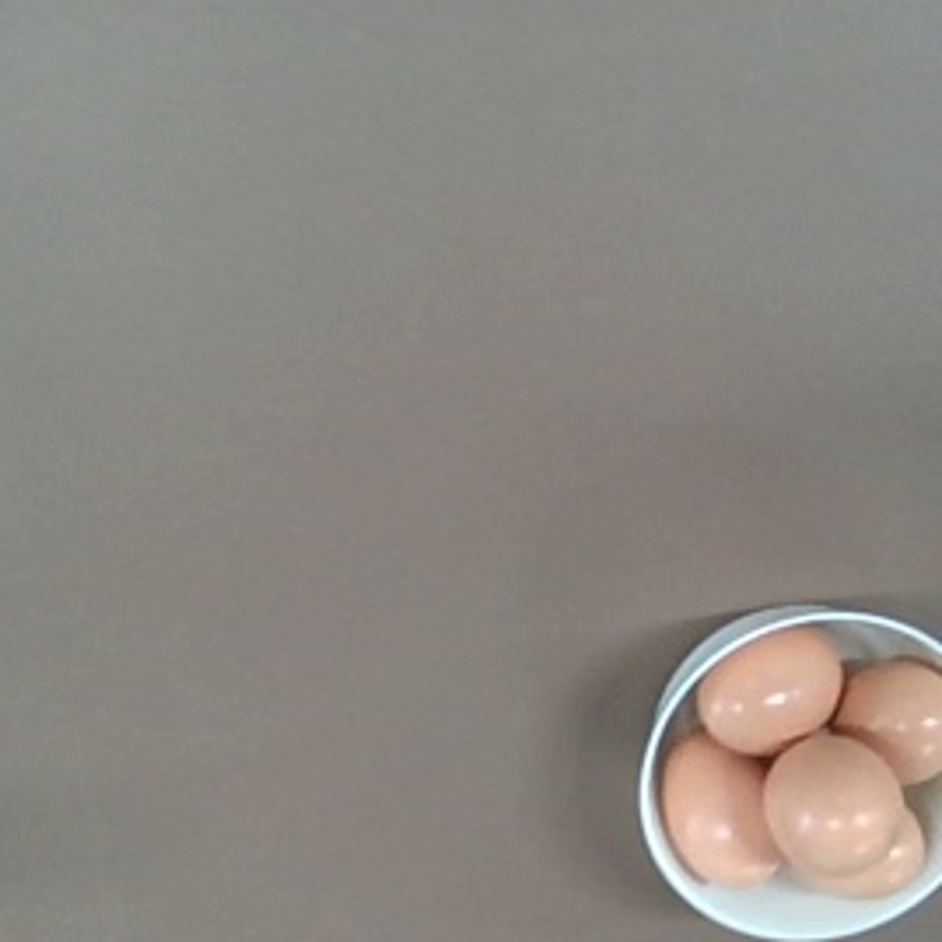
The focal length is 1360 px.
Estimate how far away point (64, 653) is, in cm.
46.5
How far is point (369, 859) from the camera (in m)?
0.50
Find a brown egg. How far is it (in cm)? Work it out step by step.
Pixel: (772, 691)
Endpoints: (704, 725), (836, 659)
Span in pixels = √((836 − 704)² + (725 − 659)²) = 148 px
Physical span ≈ 5.1 cm
Depth = focal length × physical span ÷ span in pixels = 1360 × 5.1 ÷ 148 = 46.9 cm
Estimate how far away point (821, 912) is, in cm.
47.2
